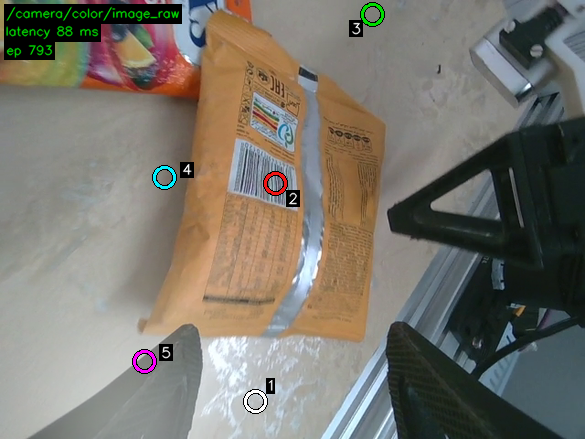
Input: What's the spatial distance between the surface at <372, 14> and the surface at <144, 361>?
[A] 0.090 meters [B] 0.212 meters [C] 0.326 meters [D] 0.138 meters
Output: C
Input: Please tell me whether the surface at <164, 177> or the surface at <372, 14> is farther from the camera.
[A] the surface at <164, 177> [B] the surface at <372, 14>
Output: B
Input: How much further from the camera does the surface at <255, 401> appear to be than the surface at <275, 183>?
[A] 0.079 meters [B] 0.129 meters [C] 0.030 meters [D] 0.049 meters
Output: C
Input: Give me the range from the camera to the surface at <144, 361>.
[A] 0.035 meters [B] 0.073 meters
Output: B
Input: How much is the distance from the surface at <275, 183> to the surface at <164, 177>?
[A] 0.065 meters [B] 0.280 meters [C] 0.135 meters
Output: A
